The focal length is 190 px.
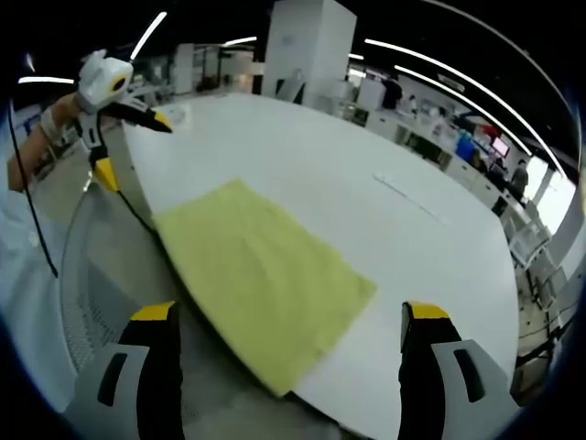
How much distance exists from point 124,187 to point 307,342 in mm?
546

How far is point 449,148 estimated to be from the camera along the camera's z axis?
162.2cm

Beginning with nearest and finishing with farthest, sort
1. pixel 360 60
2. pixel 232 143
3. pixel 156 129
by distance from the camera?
pixel 156 129, pixel 232 143, pixel 360 60

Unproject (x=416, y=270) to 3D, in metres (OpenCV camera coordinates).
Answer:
(0.251, 0.099, 0.317)

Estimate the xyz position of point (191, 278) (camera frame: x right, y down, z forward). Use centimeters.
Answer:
(-13.8, 8.1, 24.2)

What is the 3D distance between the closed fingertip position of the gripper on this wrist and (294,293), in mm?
137

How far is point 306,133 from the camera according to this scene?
30.77 inches

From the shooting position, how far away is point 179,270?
9.62 inches

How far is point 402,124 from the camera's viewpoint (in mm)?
1859

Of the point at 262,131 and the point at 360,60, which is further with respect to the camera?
the point at 360,60

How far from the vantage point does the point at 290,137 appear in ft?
2.330

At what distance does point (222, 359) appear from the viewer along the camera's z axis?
17.9cm

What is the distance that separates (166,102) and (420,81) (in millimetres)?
8034

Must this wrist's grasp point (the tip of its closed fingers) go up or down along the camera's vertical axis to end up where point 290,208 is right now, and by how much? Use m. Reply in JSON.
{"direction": "up", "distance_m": 0.080}

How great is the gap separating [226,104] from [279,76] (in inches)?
82.11

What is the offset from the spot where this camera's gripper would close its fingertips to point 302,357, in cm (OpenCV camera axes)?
(0.4, 10.8, 6.1)

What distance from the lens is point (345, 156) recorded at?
2.158 feet

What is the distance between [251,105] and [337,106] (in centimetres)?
211.5

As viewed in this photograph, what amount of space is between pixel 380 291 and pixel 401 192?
383 mm

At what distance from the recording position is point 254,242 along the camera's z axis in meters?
0.314

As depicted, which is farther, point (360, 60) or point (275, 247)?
point (360, 60)

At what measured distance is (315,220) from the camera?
1.255ft

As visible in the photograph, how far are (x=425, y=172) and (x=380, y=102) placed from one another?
77.28 inches

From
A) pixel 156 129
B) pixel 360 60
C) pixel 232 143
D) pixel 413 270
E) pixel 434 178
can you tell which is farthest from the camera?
pixel 360 60

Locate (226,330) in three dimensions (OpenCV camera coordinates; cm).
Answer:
(-7.6, 13.3, 19.9)

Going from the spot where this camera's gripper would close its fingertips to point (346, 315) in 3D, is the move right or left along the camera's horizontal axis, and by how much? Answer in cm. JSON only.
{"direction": "right", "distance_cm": 6.8}

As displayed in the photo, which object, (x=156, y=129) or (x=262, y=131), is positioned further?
(x=262, y=131)
